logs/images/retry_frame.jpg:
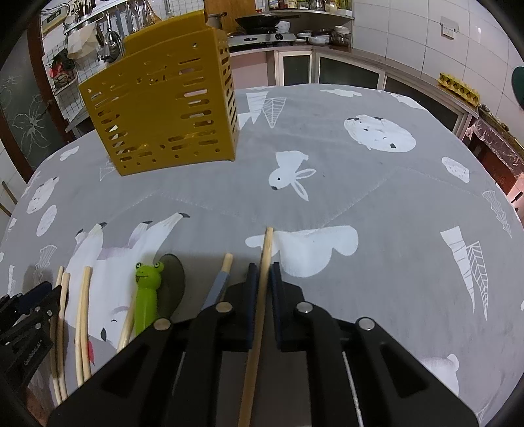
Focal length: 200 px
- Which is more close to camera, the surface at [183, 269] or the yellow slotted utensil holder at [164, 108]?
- the surface at [183, 269]
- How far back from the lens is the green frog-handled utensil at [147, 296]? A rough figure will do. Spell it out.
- ten centimetres
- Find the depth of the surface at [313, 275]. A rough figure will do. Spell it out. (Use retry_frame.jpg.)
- twelve centimetres
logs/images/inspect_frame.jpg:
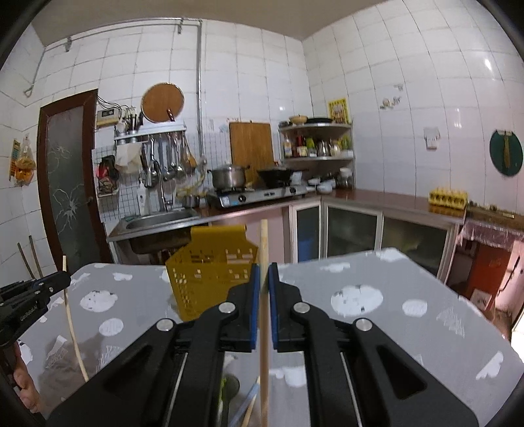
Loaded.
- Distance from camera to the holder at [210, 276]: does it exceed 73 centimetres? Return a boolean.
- false
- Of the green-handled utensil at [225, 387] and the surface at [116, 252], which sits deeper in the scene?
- the surface at [116, 252]
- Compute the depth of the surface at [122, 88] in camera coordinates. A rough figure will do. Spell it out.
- one hundred twelve centimetres
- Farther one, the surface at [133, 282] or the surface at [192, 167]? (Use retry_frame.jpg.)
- the surface at [192, 167]
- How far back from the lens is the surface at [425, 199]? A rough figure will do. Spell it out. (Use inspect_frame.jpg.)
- one hundred twenty centimetres
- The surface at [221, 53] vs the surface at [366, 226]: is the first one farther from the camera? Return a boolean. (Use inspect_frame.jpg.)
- true
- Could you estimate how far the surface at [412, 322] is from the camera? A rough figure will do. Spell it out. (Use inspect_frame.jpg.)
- twenty-five centimetres
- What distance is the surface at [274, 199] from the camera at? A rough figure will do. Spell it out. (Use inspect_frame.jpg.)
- one hundred forty-five centimetres
